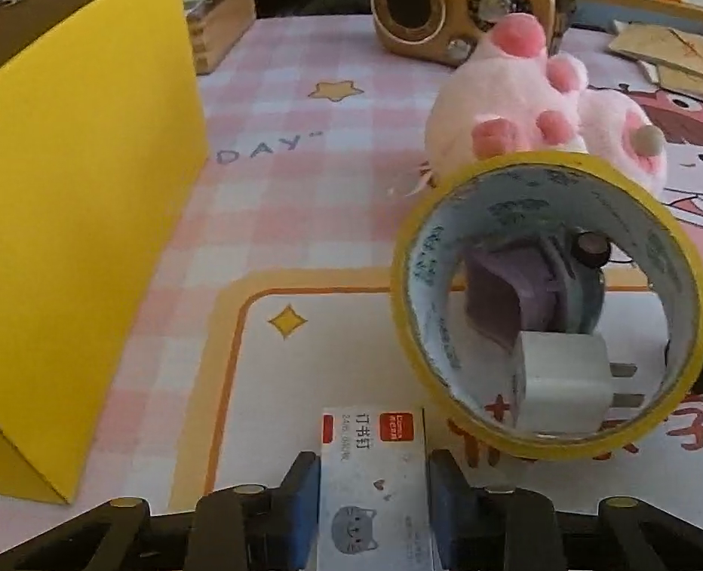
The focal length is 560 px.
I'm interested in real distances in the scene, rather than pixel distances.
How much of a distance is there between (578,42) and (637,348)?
359 millimetres

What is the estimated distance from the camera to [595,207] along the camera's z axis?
15.9 centimetres

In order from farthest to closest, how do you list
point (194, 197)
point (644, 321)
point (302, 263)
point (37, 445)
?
point (194, 197) > point (302, 263) > point (644, 321) > point (37, 445)

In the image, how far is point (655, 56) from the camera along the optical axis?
406 millimetres

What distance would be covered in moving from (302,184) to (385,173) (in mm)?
42

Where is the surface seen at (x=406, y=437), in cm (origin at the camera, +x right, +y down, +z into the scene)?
(1.5, 4.2, 15.1)

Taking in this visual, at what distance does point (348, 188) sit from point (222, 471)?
0.157 meters

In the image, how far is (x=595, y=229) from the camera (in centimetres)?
17.0

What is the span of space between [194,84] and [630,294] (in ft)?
0.770

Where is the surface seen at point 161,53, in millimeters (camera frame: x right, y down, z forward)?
(-86, -106, 230)

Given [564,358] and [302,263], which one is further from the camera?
[302,263]

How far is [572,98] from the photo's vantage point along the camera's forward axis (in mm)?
213

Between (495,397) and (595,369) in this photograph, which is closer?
(595,369)

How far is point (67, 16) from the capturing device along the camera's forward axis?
24.4cm

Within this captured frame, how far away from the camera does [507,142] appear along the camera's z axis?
7.88 inches

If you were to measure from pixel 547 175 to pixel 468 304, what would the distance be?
2.51 inches

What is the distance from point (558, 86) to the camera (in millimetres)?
212

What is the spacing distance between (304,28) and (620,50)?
279 millimetres

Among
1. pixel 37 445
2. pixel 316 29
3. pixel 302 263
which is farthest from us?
pixel 316 29

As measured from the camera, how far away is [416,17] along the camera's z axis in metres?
0.372

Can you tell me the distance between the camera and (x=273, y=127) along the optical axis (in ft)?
1.079

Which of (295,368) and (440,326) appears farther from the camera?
(295,368)

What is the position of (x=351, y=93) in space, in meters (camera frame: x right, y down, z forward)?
(-0.001, -0.128, 0.359)
